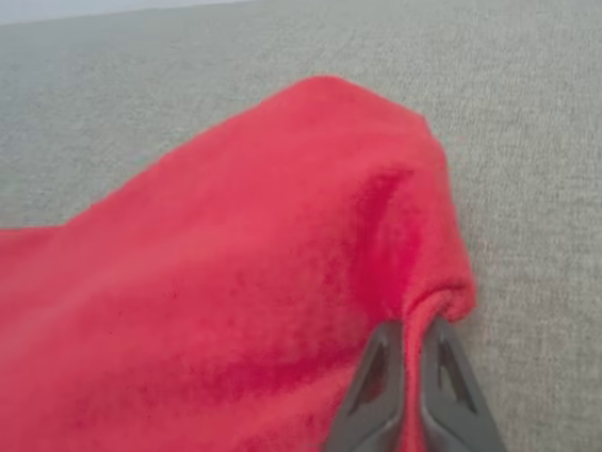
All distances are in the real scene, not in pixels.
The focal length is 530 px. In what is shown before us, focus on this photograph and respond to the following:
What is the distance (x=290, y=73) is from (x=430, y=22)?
0.229ft

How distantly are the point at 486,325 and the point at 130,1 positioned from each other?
0.562m

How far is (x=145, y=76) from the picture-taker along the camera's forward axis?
0.286 metres

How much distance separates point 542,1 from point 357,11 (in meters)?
0.092

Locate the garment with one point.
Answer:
(70,378)

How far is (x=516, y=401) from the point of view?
10.5cm

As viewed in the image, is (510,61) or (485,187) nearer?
(485,187)

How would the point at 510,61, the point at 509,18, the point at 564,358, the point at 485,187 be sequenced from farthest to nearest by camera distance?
the point at 509,18, the point at 510,61, the point at 485,187, the point at 564,358

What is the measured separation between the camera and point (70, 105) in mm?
282

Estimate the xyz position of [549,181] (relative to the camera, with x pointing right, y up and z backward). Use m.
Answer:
(0.073, 0.015, -0.149)

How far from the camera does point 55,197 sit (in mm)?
222

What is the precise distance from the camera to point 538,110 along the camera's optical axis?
177 mm

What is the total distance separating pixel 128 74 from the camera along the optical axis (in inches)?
11.54

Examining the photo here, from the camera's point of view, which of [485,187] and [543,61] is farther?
[543,61]

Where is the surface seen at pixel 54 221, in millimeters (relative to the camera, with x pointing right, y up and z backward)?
(-83, 0, -210)

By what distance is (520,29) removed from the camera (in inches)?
8.91

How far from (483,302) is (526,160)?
0.058 metres

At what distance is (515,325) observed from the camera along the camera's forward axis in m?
0.118
